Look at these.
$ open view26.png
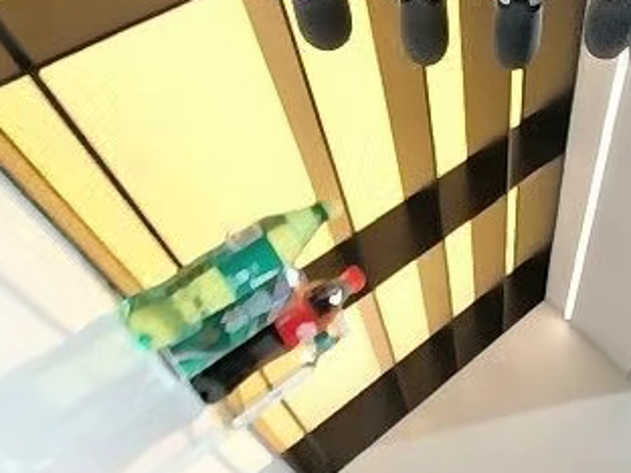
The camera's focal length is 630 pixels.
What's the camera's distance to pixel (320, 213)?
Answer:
31.5 in
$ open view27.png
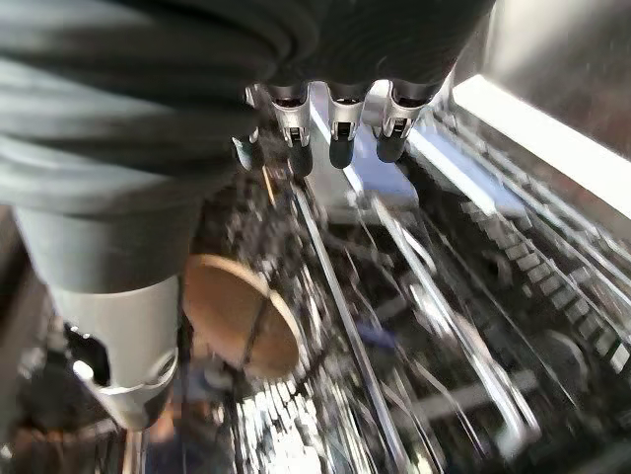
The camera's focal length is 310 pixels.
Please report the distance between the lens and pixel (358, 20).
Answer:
2.5 in
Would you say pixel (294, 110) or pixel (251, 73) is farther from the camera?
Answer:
pixel (294, 110)
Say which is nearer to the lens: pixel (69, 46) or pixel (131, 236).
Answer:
pixel (69, 46)
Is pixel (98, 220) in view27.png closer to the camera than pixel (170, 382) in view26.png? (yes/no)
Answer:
yes
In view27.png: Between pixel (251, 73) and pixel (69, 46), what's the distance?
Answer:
1.2 in
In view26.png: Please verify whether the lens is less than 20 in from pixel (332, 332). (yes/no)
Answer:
no
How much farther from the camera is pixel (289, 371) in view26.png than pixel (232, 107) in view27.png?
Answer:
31.8 in
